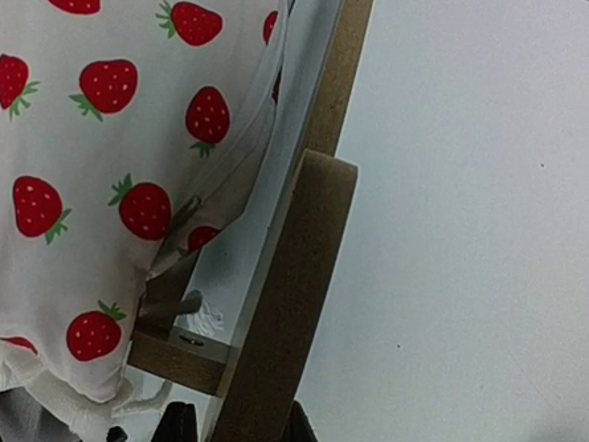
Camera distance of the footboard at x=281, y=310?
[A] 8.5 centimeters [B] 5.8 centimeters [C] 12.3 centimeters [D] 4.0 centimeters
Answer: A
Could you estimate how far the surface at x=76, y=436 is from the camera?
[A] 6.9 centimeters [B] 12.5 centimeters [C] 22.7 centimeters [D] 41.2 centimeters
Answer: C
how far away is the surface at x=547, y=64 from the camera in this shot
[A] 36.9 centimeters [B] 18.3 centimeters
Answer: A
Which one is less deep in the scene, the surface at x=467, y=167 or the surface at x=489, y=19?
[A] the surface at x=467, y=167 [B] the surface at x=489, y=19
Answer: A
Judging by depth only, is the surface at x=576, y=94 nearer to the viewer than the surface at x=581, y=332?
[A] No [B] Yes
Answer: A
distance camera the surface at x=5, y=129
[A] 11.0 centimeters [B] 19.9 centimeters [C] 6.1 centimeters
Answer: A
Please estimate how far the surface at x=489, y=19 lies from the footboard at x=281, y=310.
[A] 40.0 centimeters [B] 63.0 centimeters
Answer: A
